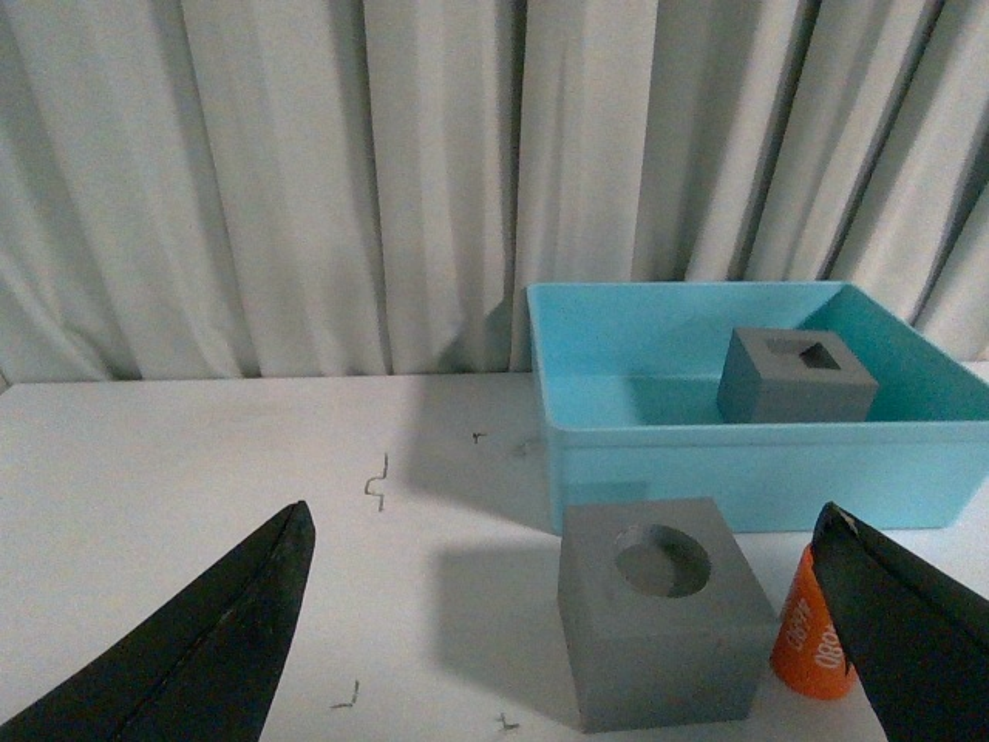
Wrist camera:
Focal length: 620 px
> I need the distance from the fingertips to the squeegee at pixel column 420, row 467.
Not in view
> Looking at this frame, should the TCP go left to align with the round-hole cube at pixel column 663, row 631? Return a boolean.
False
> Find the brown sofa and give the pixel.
Not in the image
